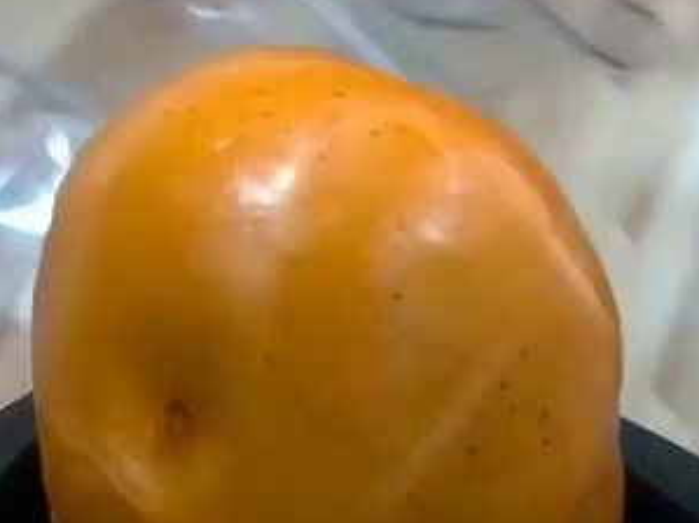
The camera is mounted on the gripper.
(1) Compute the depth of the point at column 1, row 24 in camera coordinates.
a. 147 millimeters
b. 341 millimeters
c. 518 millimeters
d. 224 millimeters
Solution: d.
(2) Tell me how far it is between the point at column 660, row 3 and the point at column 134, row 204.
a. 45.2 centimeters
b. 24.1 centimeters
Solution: a.
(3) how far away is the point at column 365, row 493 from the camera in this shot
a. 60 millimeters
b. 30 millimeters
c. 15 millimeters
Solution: a.
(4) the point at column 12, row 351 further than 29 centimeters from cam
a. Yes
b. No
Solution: b.
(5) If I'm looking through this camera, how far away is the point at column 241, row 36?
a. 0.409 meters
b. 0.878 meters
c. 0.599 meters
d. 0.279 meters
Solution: d.
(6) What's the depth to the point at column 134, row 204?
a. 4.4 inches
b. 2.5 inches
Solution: b.
